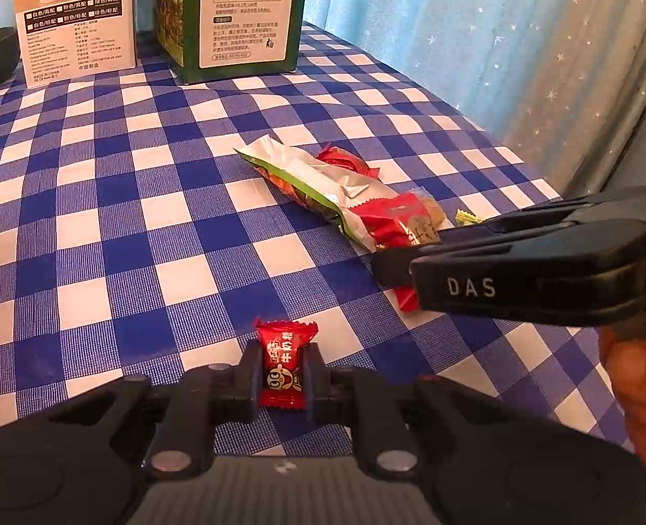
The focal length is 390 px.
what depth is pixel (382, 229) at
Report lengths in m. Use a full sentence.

The estimated depth of pixel (382, 229) from the camera is 0.20 metres.

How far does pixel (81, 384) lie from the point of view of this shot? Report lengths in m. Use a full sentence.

The depth of pixel (81, 384) is 0.14 metres.

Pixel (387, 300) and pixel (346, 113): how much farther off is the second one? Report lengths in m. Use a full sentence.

Taking pixel (387, 300) as the reference, pixel (346, 113) is farther away by 0.12 metres.

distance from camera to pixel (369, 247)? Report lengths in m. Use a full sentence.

From where the picture was taken, pixel (369, 247) is about 0.21 metres away.

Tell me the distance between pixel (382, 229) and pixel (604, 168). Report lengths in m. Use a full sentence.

A straight line from pixel (382, 229) to pixel (604, 168) would be 1.13 metres long.

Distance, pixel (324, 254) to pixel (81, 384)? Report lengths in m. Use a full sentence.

The distance of pixel (324, 254) from pixel (81, 384) is about 0.14 metres.

